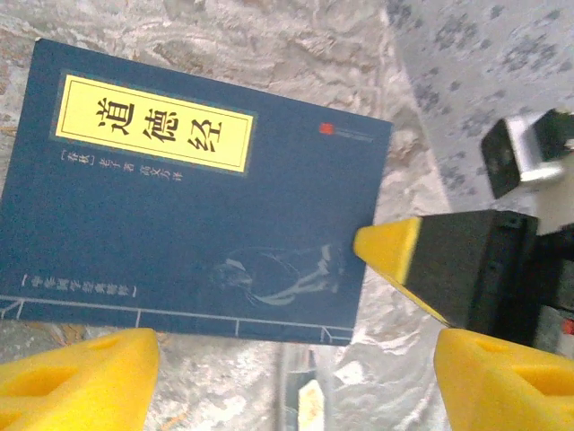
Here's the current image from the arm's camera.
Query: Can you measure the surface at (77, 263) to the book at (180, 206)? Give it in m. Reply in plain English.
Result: The distance of the surface at (77, 263) from the book at (180, 206) is about 0.054 metres.
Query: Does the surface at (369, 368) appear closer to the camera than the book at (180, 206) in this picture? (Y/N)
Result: N.
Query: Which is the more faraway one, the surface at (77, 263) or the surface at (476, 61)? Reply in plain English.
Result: Between the surface at (77, 263) and the surface at (476, 61), the object deeper in the scene is the surface at (476, 61).
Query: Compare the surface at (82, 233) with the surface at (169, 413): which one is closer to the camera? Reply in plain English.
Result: In the comparison between the surface at (82, 233) and the surface at (169, 413), the closer to the camera is the surface at (82, 233).
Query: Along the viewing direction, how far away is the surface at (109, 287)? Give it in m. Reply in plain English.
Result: The depth of the surface at (109, 287) is 0.168 metres.
